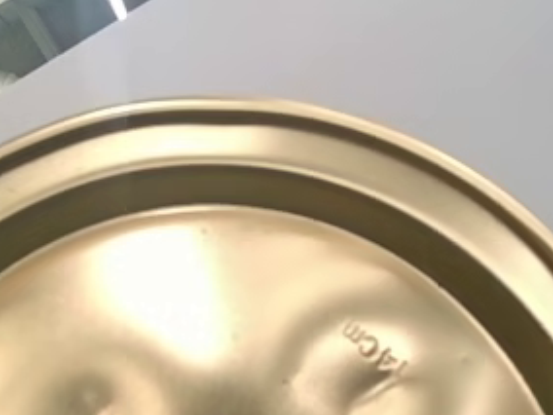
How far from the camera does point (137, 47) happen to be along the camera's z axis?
368mm

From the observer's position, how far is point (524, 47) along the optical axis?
35.3 centimetres

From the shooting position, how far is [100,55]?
1.206ft

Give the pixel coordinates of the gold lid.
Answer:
(213,295)

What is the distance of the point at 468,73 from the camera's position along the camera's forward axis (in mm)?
351

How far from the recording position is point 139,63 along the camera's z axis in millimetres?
365

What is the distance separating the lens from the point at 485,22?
36.0 cm
